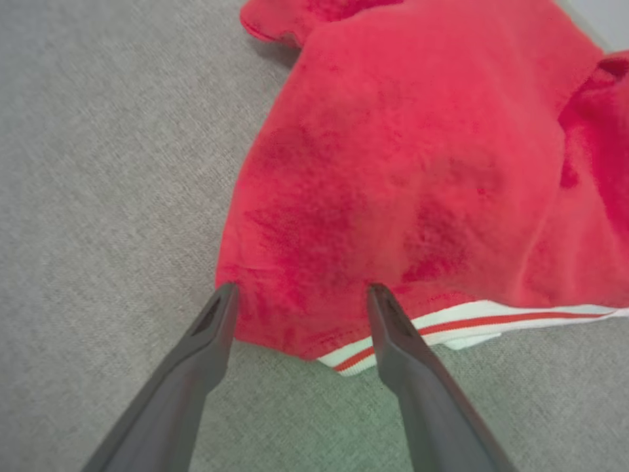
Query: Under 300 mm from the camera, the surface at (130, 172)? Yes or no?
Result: yes
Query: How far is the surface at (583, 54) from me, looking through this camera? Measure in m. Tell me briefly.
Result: The range from the camera to the surface at (583, 54) is 0.104 m.
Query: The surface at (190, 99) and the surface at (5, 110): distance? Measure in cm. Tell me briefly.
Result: From the surface at (190, 99) to the surface at (5, 110) it is 8.0 cm.
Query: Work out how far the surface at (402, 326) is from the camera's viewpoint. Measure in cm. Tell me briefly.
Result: Measured from the camera, the surface at (402, 326) is 8.5 cm away.
